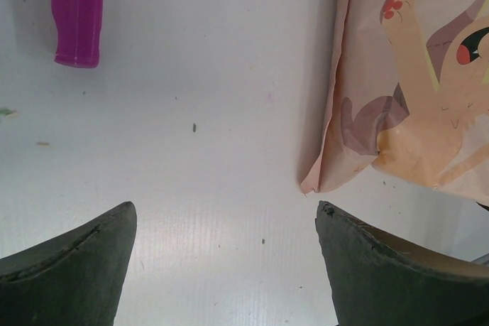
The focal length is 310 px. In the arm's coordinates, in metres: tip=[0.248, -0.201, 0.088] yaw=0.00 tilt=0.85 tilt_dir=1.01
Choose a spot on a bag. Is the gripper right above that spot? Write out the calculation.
Bag: pixel (426, 110)
Spot straight below the gripper: (167, 178)
Gap right in the picture ≈ 0.192 m
Gap up in the picture ≈ 0.047 m
Picture right, in the arm's axes = (cos(yaw), sin(yaw)) = (cos(0.00), sin(0.00)) = (1.000, 0.000)
Picture up, in the arm's axes = (-sin(yaw), cos(yaw)) = (0.000, 1.000)
Move = gap right · picture right + gap up · picture up = 0.192 · (1.000, 0.000) + 0.047 · (0.000, 1.000) = (0.192, 0.047) m
Target = tip + move = (0.248, -0.201) + (0.192, 0.047) = (0.440, -0.154) m
Length of the move = √(0.192² + 0.047²) = 0.198 m
Lined up (within 0.02 m)? 0.198 ≥ 0.02, so no
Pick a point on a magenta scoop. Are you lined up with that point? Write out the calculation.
Magenta scoop: pixel (77, 13)
Spot straight below the gripper: (167, 178)
Gap right in the picture ≈ -0.052 m
Gap up in the picture ≈ 0.095 m
Picture right, in the arm's axes = (cos(yaw), sin(yaw)) = (cos(0.00), sin(0.00)) = (1.000, 0.000)
Picture up, in the arm's axes = (-sin(yaw), cos(yaw)) = (0.000, 1.000)
Move = gap right · picture right + gap up · picture up = -0.052 · (1.000, 0.000) + 0.095 · (0.000, 1.000) = (-0.052, 0.095) m
Target = tip + move = (0.248, -0.201) + (-0.052, 0.095) = (0.196, -0.106) m
Length of the move = √((-0.052)² + 0.095²) = 0.108 m
Lined up (within 0.02 m)? 0.108 ≥ 0.02, so no
